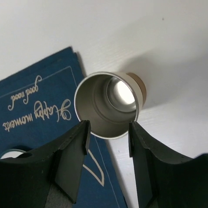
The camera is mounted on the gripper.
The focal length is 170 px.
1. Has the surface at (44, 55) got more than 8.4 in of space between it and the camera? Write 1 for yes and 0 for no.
1
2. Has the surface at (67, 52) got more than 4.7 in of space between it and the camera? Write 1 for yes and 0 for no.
1
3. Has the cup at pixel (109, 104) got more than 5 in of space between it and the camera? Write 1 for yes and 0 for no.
1
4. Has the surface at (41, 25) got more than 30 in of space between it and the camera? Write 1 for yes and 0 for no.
0
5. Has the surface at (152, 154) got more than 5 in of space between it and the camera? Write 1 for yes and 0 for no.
0
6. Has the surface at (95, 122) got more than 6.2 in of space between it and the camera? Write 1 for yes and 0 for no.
1
